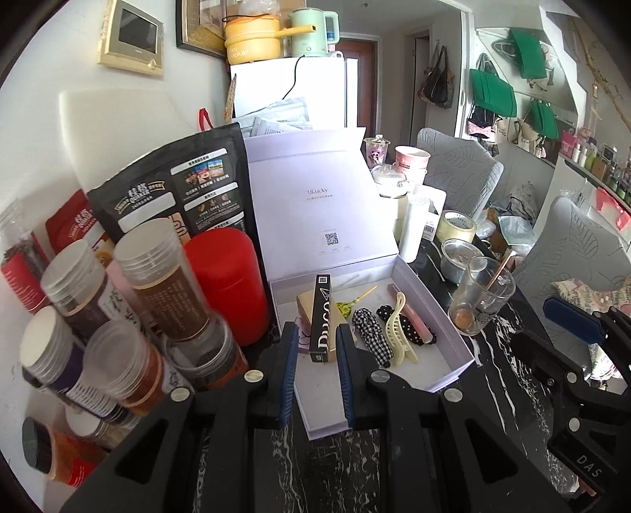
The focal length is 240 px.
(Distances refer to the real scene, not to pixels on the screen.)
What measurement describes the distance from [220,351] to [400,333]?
23.3 cm

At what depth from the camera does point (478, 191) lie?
1.822ft

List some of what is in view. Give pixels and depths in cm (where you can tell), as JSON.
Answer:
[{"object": "black marbled desk", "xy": [327, 466], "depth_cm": 21.1}, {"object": "tan block", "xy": [306, 306]}, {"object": "long black carton", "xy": [322, 320], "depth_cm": 27.2}]

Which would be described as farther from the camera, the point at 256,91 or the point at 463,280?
the point at 256,91

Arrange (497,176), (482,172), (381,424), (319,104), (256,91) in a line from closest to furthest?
(381,424), (497,176), (482,172), (256,91), (319,104)

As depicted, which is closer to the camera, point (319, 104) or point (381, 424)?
point (381, 424)

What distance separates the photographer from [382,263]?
400mm

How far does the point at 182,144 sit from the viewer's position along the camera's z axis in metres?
0.259

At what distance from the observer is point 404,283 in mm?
391

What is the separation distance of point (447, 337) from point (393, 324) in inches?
3.33

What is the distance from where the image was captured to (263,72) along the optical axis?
69.6 cm

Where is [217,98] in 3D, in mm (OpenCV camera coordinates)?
(-396, -694, 758)

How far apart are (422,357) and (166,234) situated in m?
0.347

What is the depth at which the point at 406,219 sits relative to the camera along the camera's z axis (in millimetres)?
422

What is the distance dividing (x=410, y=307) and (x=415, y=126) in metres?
3.016

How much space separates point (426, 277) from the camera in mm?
438

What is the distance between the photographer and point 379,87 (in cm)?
280.1

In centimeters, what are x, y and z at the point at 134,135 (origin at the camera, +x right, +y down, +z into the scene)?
(-32.5, -23.9, 29.9)
